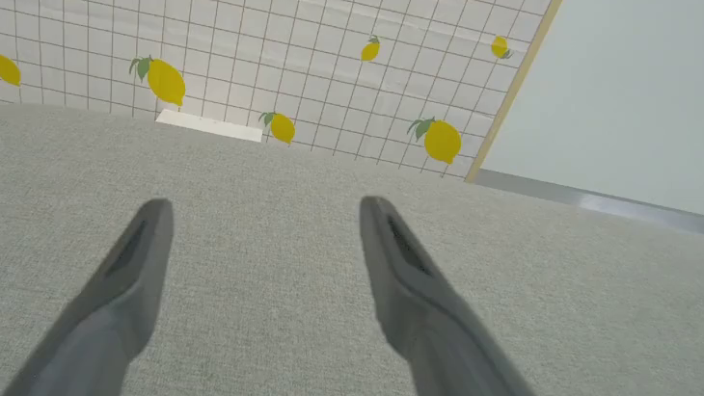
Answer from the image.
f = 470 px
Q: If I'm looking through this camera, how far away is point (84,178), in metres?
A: 0.335 metres
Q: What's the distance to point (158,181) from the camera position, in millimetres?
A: 356 millimetres
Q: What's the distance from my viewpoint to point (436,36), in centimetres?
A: 93.2 centimetres
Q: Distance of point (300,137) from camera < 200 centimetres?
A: yep
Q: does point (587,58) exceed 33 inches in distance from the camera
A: yep
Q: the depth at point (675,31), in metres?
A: 1.179 metres
